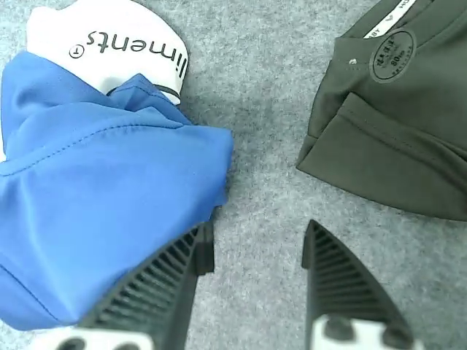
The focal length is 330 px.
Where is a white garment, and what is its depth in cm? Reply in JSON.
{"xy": [107, 41], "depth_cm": 24.5}
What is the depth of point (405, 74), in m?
0.237
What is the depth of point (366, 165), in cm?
23.7
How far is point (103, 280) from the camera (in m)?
0.164
